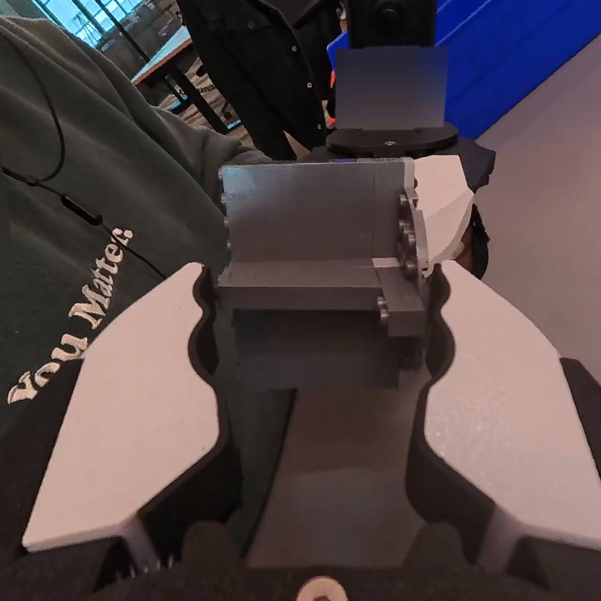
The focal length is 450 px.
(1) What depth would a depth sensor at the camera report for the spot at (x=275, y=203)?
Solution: 14.3 cm
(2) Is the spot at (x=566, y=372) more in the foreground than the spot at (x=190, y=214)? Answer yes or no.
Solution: Yes
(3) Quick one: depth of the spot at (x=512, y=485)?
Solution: 6.5 cm
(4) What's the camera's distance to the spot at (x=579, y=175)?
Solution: 31.4 cm
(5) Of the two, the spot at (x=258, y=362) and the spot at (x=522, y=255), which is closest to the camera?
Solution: The spot at (x=258, y=362)
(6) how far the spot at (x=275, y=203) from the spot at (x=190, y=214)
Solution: 22.9 cm
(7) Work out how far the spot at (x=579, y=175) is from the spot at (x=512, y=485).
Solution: 32.6 cm
